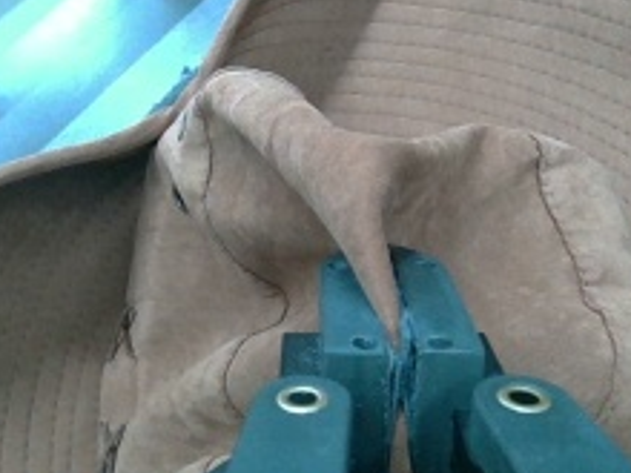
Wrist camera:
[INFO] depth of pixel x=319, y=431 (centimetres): 7
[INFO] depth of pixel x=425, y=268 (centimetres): 11
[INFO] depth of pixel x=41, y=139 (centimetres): 166
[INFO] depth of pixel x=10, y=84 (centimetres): 183
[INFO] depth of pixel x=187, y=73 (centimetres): 166
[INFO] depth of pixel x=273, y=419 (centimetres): 7
